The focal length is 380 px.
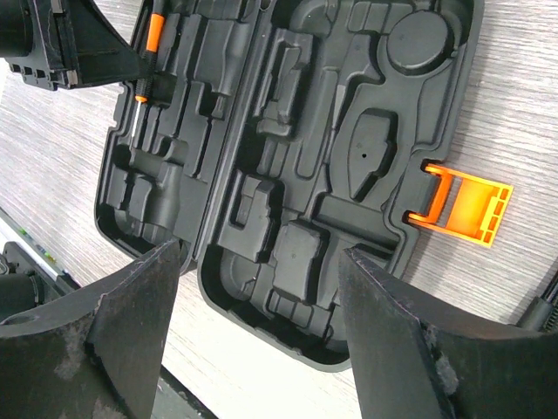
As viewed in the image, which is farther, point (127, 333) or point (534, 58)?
point (534, 58)

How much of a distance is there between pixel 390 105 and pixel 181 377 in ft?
0.967

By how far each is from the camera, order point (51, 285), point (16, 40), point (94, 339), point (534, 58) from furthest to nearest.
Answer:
point (51, 285) > point (16, 40) > point (534, 58) > point (94, 339)

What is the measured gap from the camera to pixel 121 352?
0.090m

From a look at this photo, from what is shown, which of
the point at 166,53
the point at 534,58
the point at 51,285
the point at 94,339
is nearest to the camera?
the point at 94,339

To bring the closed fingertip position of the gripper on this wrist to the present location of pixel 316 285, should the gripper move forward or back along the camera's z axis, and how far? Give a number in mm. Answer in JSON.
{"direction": "forward", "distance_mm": 110}

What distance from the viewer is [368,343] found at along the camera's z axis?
0.348 ft

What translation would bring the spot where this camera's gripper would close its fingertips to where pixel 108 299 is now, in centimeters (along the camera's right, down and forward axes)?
(-3.1, 0.4, -6.2)

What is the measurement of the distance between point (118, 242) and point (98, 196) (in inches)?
2.13

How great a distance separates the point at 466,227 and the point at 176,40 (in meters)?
0.281

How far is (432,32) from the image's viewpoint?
0.225 metres

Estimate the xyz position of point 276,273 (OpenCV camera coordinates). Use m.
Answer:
(-0.002, 0.045, 0.266)

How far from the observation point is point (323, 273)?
10.13 inches

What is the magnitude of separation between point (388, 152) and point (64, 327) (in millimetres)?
207

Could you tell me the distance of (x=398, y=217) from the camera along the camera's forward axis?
218 mm

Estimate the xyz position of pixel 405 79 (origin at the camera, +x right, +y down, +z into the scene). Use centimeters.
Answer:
(8.0, -8.1, 24.0)

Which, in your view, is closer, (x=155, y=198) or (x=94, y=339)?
(x=94, y=339)

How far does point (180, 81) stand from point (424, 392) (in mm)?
314

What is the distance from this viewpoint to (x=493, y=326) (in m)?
0.073

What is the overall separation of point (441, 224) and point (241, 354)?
18.9 cm

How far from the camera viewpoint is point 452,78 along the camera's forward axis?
0.674 ft

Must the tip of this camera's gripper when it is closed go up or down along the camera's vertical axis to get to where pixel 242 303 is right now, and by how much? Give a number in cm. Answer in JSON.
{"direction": "down", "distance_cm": 5.6}

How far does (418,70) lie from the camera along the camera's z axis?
23.1 cm

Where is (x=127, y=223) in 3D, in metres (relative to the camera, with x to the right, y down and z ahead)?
(-0.155, 0.014, 0.379)

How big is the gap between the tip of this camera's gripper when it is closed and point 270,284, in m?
0.147

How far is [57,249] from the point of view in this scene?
18.41 inches

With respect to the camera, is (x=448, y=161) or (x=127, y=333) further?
(x=448, y=161)
